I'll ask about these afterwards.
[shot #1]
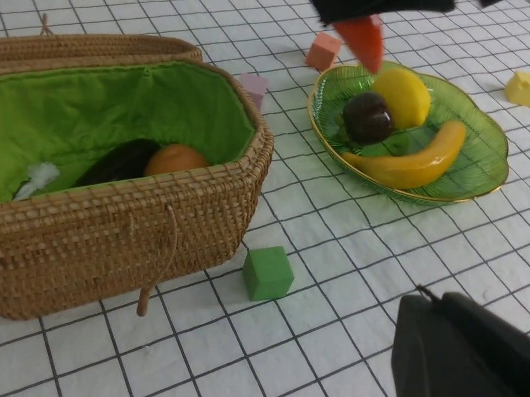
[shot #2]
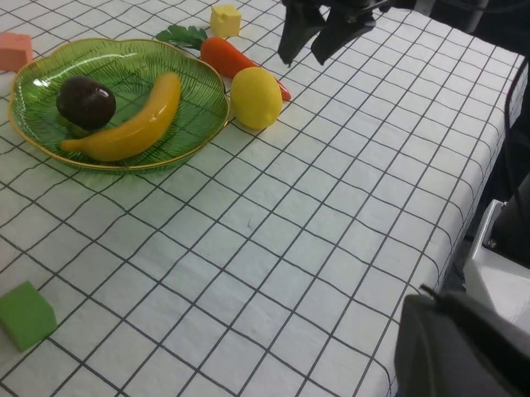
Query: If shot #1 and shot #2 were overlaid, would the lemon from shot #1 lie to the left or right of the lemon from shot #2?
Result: right
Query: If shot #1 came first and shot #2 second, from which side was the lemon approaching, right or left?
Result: right
